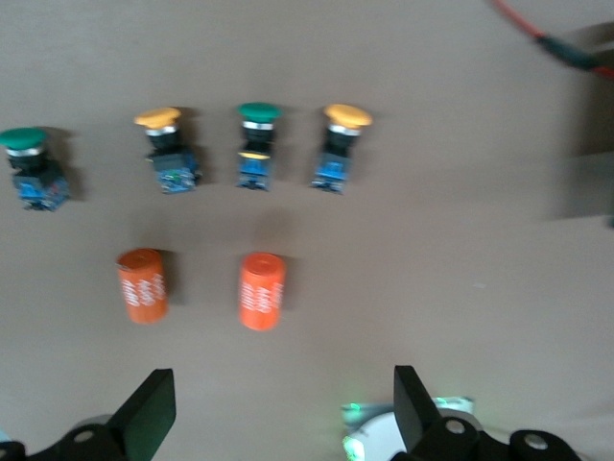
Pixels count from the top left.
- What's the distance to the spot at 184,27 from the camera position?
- 32.6cm
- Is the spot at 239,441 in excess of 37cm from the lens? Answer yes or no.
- yes
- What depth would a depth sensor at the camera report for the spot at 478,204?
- 40.0cm
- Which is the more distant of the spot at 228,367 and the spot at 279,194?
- the spot at 228,367
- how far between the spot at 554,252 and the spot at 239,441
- 55.4cm
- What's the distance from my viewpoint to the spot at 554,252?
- 42.6cm
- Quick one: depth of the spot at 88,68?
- 34.5cm
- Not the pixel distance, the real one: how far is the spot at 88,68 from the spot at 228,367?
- 40.5cm
